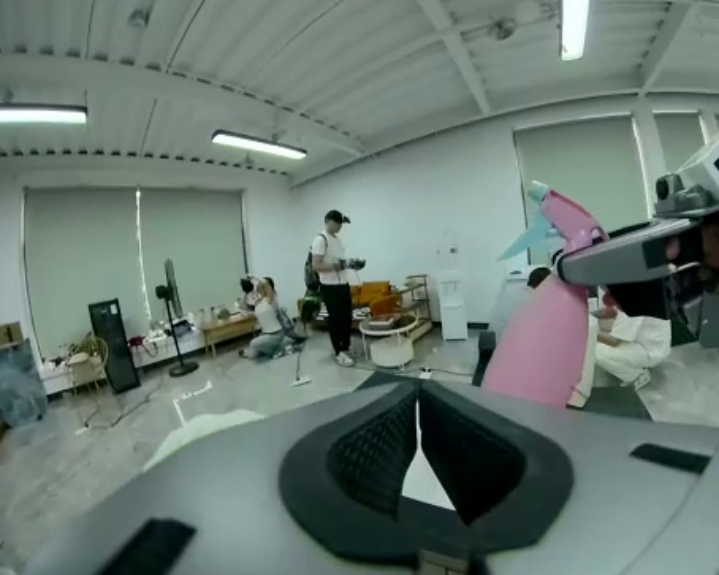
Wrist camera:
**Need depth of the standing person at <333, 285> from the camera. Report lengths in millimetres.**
~2467 mm

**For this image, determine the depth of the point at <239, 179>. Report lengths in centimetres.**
~370 cm

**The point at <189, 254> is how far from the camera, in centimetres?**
~334 cm

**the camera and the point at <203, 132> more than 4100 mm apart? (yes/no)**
no

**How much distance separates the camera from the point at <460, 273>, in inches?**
~100 in

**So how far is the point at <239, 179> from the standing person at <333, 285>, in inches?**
~109 in

